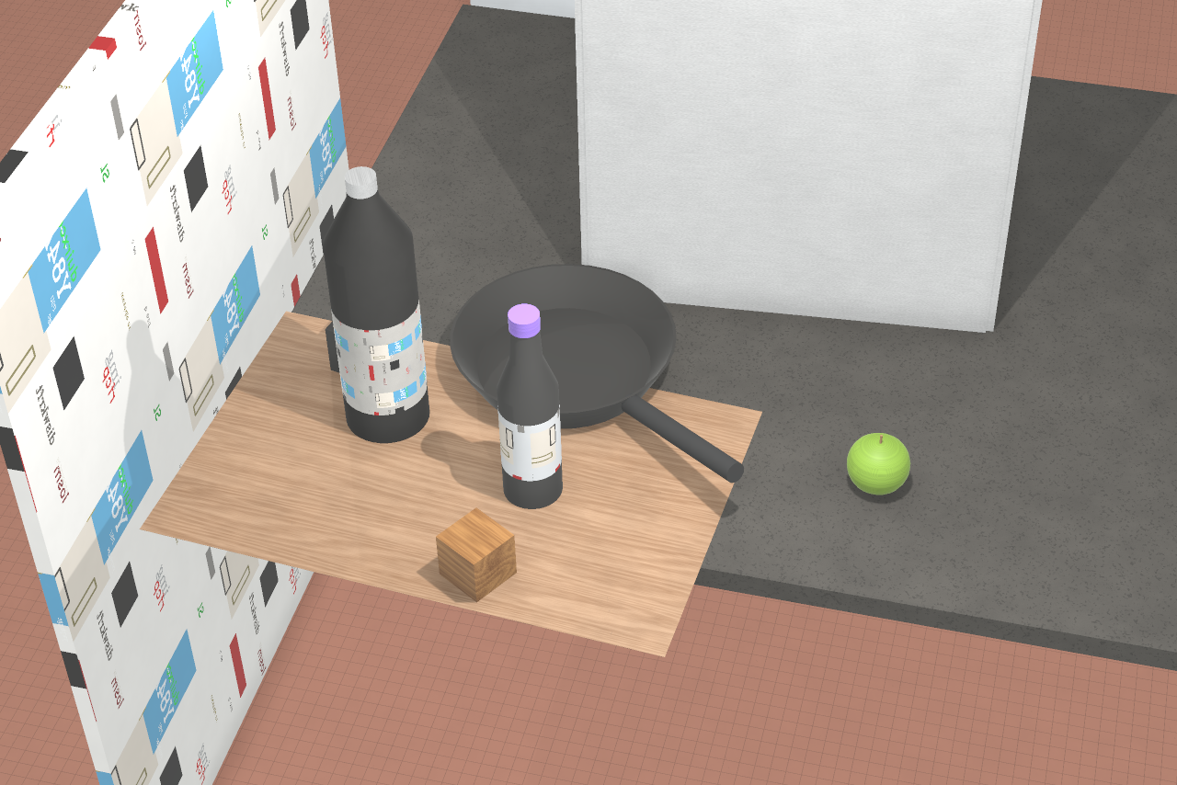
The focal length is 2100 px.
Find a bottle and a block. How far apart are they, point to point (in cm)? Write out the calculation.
Bottle: at (376, 314), depth ≈ 205.1 cm
Block: at (476, 554), depth ≈ 197.9 cm
Difference in the image plane ≈ 25.1 cm
Depth difference = 205.1 - 197.9 = 7.2 cm
Total distance = √(difference in the image plane² + depth difference²) = √(25.1² + 7.2²) = 26.1 cm
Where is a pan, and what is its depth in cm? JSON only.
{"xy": [584, 348], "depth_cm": 226.5}
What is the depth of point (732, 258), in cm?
226.8
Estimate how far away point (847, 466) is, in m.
2.092
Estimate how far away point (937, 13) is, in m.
2.021
